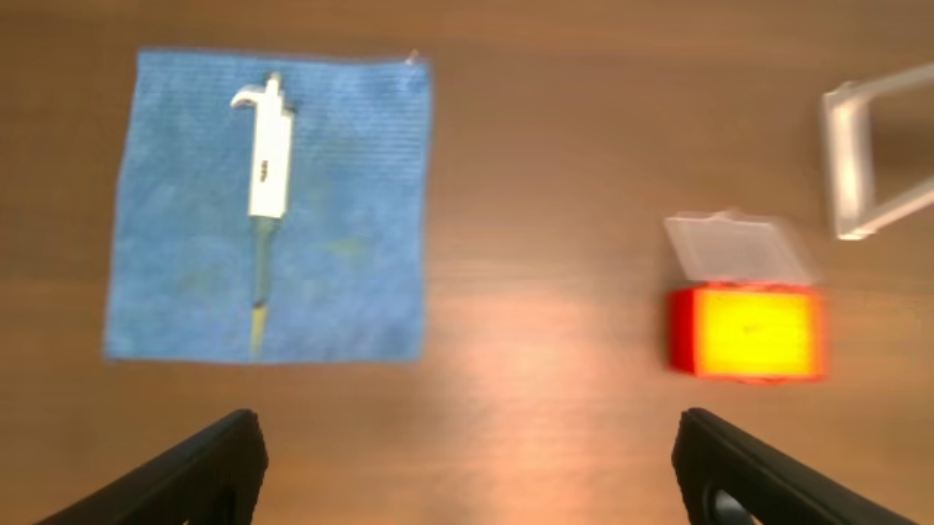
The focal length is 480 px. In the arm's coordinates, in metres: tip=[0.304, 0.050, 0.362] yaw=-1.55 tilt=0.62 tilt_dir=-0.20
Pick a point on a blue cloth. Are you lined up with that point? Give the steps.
Blue cloth: pixel (345, 292)
Where the gripper would land if lowered vertically: (420, 350)
Error right in the image ≈ -0.076 m
Error up in the image ≈ 0.055 m
Image right, in the arm's axes = (cos(yaw), sin(yaw)) = (cos(-1.55), sin(-1.55)) = (0.021, -1.000)
Image up, in the arm's axes = (-sin(yaw), cos(yaw)) = (1.000, 0.021)
Move = error right * image right + error up * image up = -0.076 * (0.021, -1.000) + 0.055 * (1.000, 0.021) = (0.053, 0.077) m
Goal = tip + move = (0.304, 0.050) + (0.053, 0.077) = (0.357, 0.127) m
Distance to move = sqrt(0.053^2 + 0.077^2) = 0.093 m
Lined up (within 0.02 m)? 0.093 >= 0.02, so no
